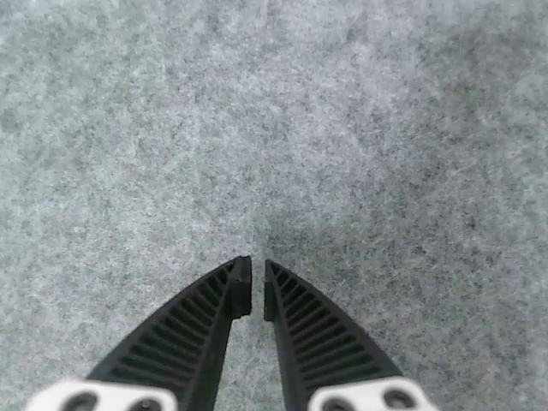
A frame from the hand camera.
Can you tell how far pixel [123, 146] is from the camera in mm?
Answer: 148 mm
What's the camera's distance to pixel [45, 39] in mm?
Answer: 154 mm
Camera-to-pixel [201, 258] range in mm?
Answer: 141 mm
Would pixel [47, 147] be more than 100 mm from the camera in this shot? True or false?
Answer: true
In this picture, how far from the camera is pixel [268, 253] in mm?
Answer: 140 mm
